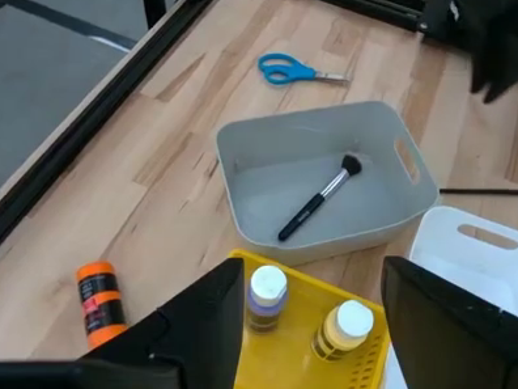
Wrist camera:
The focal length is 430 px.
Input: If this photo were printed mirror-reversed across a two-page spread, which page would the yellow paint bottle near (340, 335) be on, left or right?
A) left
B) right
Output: A
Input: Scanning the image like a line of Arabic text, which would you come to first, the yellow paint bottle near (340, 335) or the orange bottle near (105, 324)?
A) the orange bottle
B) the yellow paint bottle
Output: B
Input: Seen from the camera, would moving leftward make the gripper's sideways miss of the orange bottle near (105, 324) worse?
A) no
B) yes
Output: A
